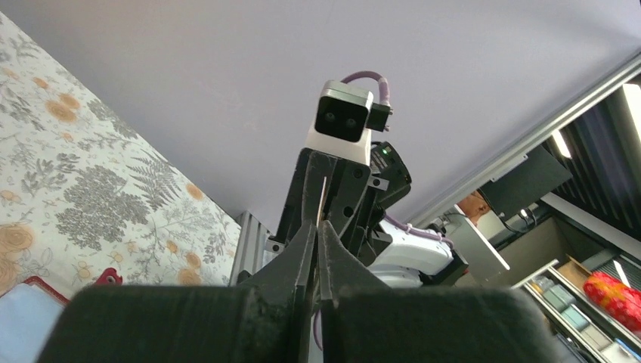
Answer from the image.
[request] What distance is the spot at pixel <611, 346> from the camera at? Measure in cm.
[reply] 277.5 cm
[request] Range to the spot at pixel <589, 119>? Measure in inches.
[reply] 120.6 in
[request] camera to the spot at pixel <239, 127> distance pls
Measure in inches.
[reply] 26.6 in
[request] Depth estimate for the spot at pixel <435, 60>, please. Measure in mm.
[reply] 673 mm
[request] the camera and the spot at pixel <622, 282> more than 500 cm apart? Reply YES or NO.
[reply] NO
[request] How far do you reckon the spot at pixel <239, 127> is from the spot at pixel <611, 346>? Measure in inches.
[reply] 146.2 in
